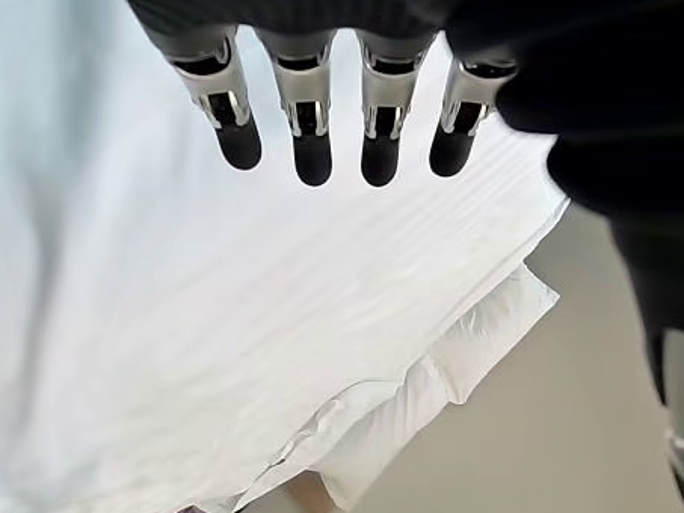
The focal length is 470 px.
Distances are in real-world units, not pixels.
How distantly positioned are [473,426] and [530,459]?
16.1 centimetres

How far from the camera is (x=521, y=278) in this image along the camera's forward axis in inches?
50.12

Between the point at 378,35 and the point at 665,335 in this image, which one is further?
the point at 378,35

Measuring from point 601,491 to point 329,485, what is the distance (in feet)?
2.30

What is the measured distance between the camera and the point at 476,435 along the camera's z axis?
1293mm

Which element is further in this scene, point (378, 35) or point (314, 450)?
point (314, 450)

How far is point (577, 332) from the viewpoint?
1305mm

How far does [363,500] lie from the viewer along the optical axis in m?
1.31

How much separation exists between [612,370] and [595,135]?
1.43 m

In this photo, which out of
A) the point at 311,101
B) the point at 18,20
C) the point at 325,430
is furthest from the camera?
the point at 325,430

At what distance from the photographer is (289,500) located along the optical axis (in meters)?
1.35

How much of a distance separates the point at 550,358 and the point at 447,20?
1397 mm

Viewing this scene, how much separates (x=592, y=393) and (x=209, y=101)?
4.548ft

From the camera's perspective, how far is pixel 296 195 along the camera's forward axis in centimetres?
36.1

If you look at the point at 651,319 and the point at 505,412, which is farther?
the point at 505,412

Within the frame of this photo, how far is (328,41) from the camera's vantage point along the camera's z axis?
0.11 meters

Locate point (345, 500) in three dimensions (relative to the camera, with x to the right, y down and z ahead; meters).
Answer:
(0.008, 0.686, 1.327)

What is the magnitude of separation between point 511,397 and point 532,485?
220 mm

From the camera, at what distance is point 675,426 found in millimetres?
68

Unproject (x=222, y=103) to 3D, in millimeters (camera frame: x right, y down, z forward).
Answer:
(-34, -44, 135)

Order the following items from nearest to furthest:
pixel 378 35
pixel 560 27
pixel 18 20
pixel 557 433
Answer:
pixel 560 27 < pixel 378 35 < pixel 18 20 < pixel 557 433

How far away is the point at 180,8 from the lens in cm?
7.7

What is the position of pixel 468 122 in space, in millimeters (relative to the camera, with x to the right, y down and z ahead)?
(41, -43, 152)
